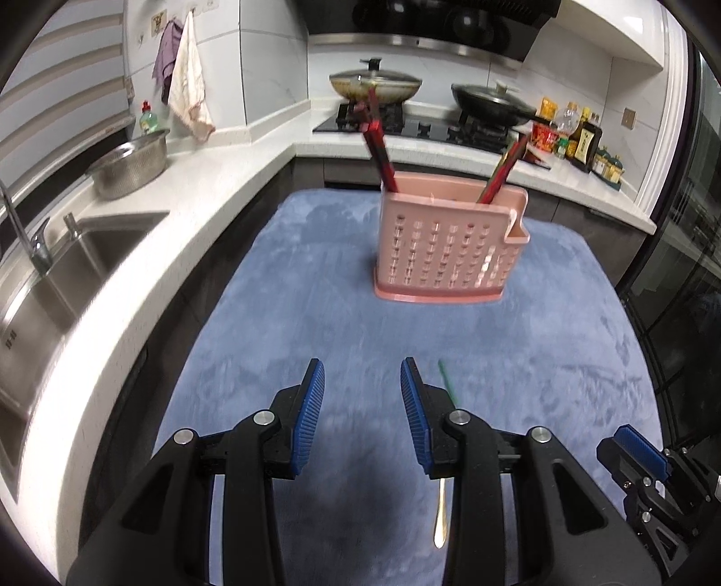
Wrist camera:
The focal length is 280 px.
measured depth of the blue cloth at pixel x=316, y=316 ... 34 cm
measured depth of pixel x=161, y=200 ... 44 cm
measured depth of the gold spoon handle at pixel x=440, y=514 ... 19 cm
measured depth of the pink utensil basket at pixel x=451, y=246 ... 29 cm
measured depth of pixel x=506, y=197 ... 30 cm
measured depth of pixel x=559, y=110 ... 83 cm
